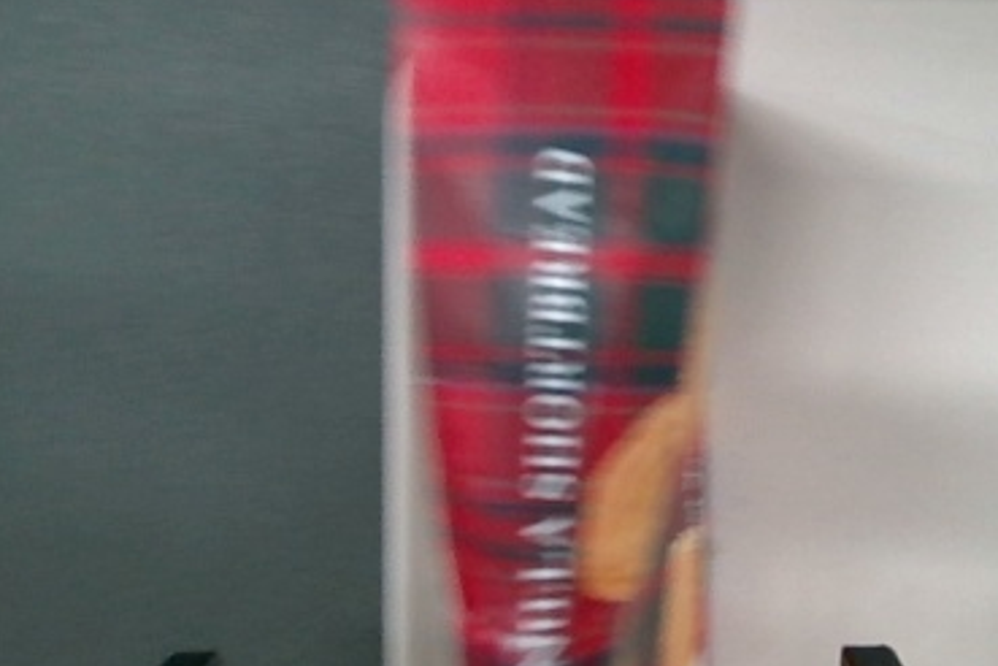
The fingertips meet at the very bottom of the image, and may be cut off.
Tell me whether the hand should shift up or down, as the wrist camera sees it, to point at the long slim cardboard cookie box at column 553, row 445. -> Up, in its own frame.
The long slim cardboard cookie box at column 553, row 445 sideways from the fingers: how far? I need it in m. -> 0.006 metres right, more or less.
